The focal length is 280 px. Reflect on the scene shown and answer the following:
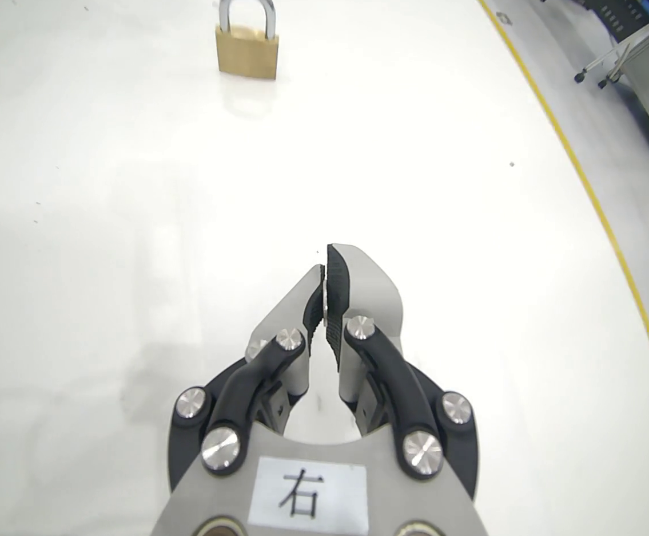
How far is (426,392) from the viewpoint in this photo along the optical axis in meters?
0.075

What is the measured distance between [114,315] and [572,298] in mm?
327

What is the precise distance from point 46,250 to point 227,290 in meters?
0.110

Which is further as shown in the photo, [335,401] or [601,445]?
[601,445]

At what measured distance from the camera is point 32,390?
127 millimetres

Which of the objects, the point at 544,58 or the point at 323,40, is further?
the point at 544,58

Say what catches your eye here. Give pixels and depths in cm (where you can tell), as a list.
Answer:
- lock (246, 55): 19.5 cm
- thin key (323, 302)

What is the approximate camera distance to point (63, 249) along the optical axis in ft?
0.485

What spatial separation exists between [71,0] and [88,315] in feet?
0.918

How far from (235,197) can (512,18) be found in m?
2.809

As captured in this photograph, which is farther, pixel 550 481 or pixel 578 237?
pixel 578 237

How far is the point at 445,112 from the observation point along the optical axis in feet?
0.807

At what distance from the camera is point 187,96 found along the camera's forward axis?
0.193 metres

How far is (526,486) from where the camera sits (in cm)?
17.0

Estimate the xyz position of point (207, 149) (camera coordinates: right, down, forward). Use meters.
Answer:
(-0.080, -0.083, 0.184)

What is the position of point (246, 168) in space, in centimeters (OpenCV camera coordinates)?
(-5.3, -7.0, 18.7)

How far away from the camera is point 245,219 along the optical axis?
0.176 m

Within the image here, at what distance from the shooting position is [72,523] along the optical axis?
0.379 ft
